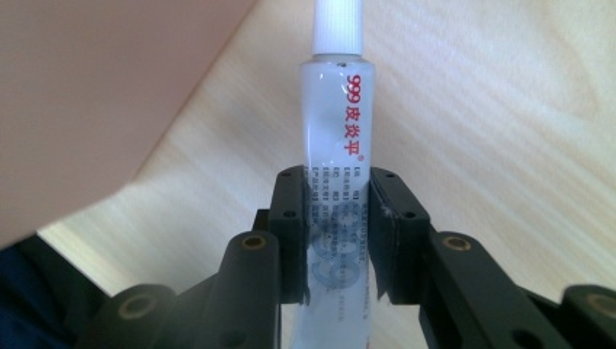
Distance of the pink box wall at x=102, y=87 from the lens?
Depth: 4 inches.

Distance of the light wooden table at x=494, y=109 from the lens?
Depth: 5 inches.

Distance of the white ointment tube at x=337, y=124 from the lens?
Depth: 4 inches.

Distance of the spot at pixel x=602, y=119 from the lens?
Depth: 5 inches.

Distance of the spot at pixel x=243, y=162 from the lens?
Depth: 6 inches.

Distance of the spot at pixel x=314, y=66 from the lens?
Depth: 3 inches.

